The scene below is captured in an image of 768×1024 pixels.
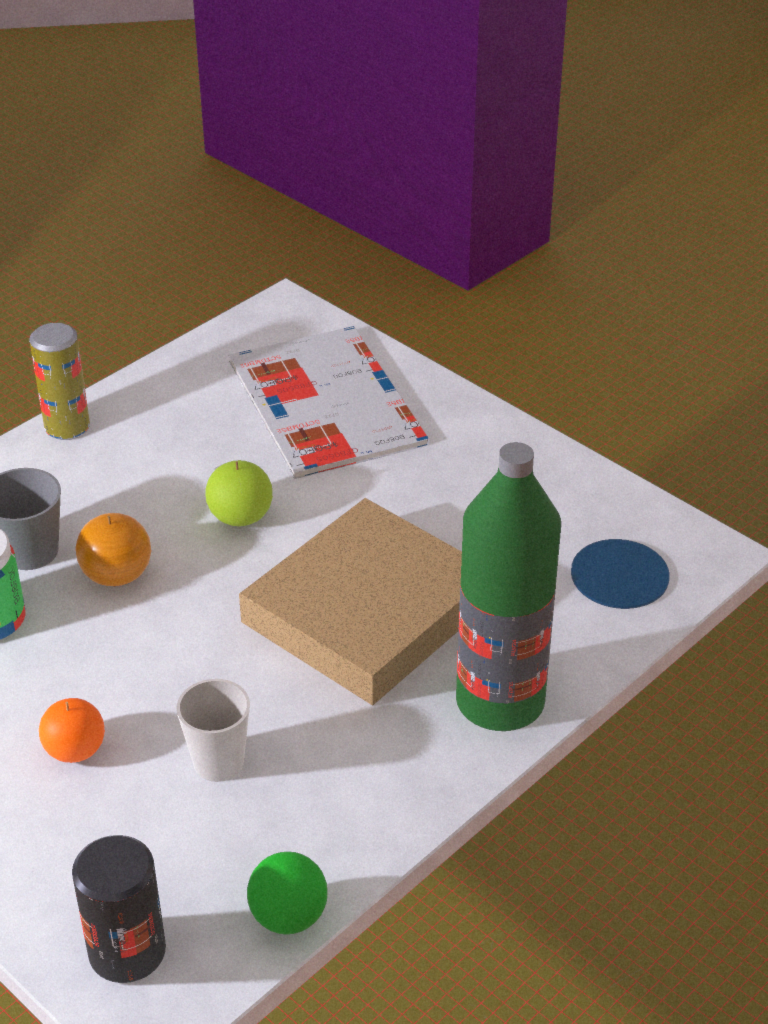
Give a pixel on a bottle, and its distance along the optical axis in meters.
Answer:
[507, 596], 1.530 meters

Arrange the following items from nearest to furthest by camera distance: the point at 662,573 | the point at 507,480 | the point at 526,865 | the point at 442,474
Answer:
1. the point at 507,480
2. the point at 662,573
3. the point at 442,474
4. the point at 526,865

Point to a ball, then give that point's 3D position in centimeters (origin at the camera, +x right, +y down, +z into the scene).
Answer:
(287,892), at (-8.1, 31.9, 143.2)

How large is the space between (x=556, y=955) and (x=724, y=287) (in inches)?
63.60

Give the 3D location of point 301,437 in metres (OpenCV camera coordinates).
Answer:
(-0.095, -0.086, 1.973)

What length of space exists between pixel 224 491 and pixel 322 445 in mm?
175

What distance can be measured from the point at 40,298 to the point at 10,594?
1.751 meters

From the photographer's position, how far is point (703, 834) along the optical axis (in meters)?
2.373

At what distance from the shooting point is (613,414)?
3084 mm

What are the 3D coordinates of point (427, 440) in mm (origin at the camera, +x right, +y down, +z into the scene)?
(50, -83, 1975)

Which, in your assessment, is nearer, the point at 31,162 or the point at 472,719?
the point at 472,719

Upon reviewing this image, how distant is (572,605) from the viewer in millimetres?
1780

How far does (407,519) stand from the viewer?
1881 mm

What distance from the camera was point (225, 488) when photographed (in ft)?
6.000

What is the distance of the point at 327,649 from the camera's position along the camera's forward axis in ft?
5.495

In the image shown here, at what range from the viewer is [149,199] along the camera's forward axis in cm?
364.3

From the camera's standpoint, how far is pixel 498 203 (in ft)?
10.864

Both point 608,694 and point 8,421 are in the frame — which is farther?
point 8,421

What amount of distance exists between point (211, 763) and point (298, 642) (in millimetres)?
178
